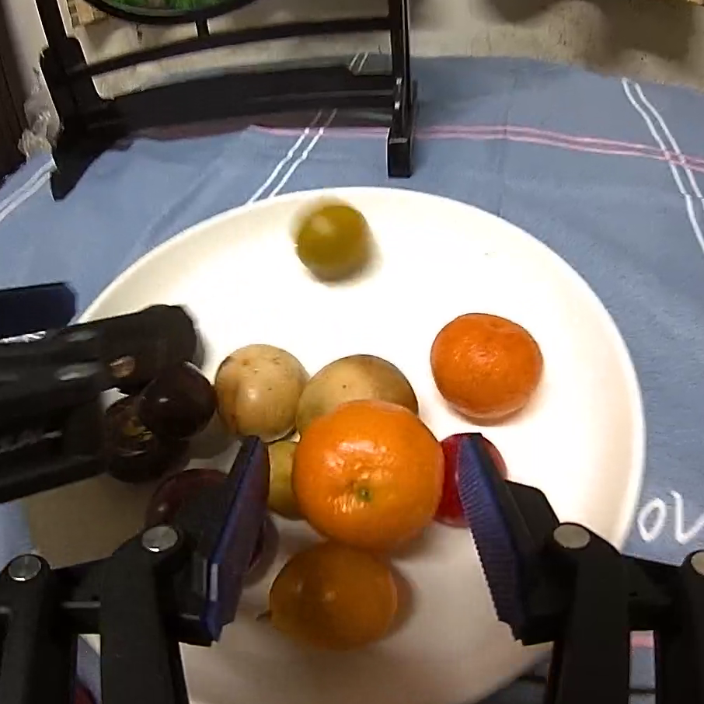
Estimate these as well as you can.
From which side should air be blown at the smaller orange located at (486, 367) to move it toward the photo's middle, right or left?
right
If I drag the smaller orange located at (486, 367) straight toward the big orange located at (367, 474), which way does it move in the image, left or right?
left
